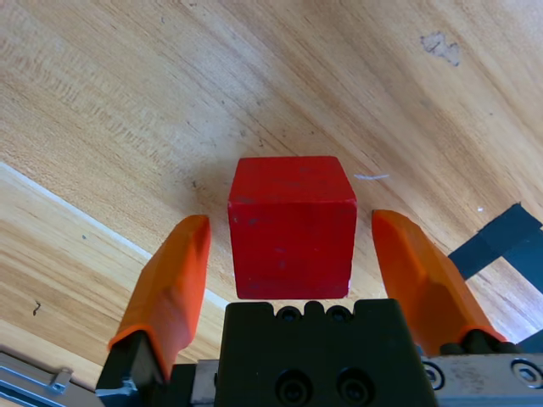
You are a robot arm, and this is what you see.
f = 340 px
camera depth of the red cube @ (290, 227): 4.1 inches
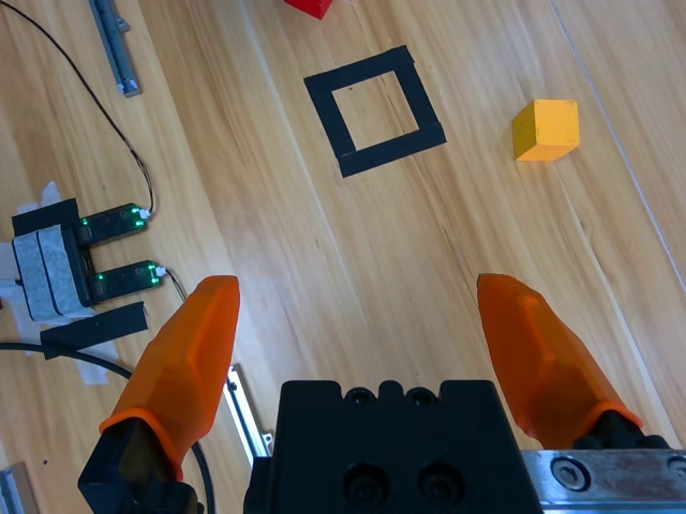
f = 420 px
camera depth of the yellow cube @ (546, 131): 13.8 inches
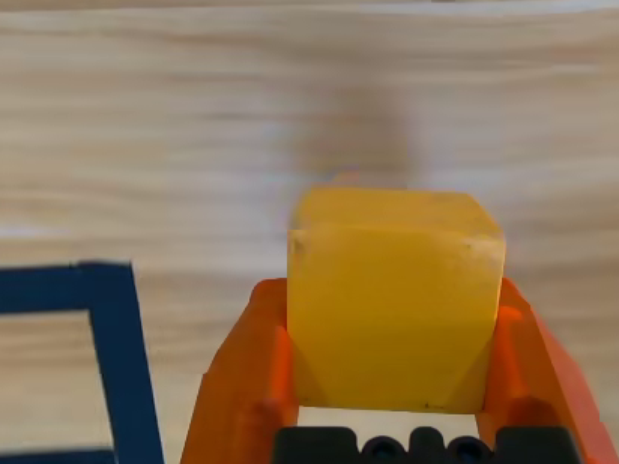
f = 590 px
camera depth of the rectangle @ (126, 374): 9.4 inches
